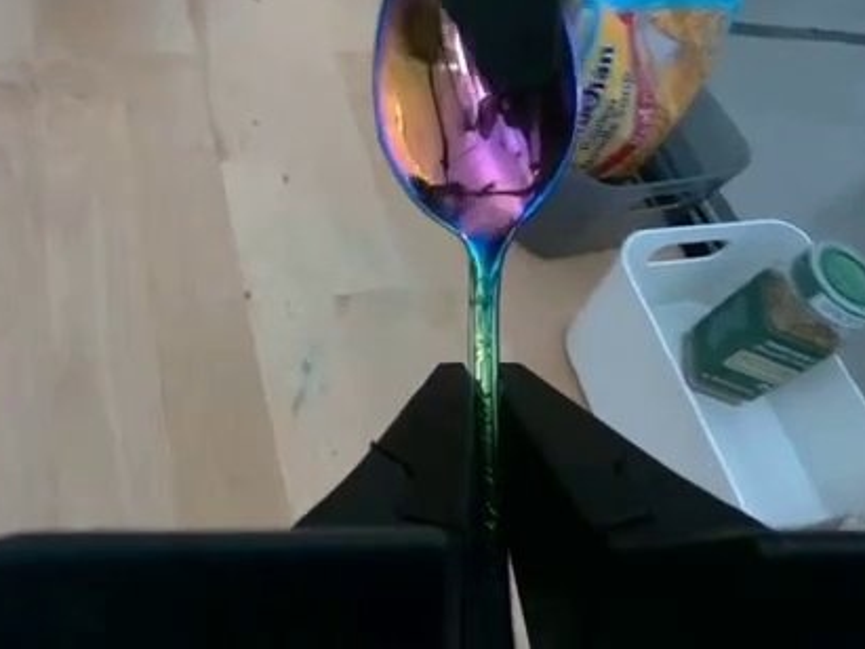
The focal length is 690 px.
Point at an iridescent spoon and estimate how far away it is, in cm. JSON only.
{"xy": [476, 144], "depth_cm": 10.8}
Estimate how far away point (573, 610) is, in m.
0.065
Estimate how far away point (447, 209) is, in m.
0.109
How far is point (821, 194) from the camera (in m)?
2.074
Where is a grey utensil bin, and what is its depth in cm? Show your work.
Position in the image: (592, 209)
Edge pixels: (526, 246), (735, 128)
Apparent span = √((735 − 526)² + (246 − 128)²) = 240 px
True span ≈ 14.9 cm
Depth = focal length × true span ÷ apparent span = 690 × 14.9 ÷ 240 = 42.8 cm
